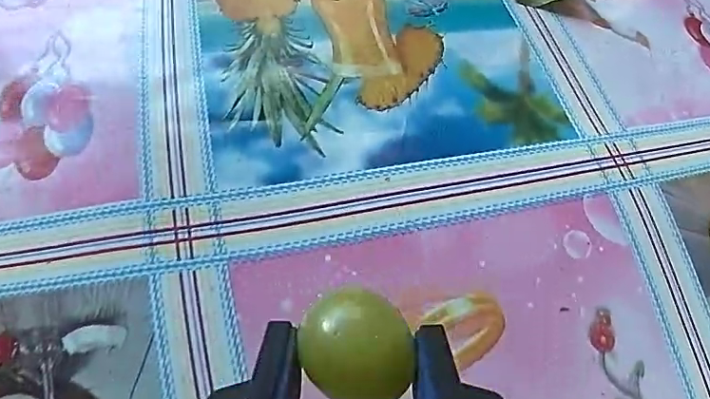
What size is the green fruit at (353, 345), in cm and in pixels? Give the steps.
Physical size: about 2.5 cm
Endpoints: (312, 304), (402, 394)
Apparent size = sqrt((402 - 312)^2 + (394 - 304)^2) = 127 px
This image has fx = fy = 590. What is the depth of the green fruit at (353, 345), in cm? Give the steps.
Depth = focal length * physical size / apparent size = 590 * 2.5 / 127 = 11.6 cm
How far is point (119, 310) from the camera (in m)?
0.147
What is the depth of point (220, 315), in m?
0.150
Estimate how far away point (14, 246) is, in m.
0.152
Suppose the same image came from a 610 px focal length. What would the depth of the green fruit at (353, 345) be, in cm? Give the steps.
Depth = focal length * physical size / apparent size = 610 * 2.5 / 127 = 12.0 cm
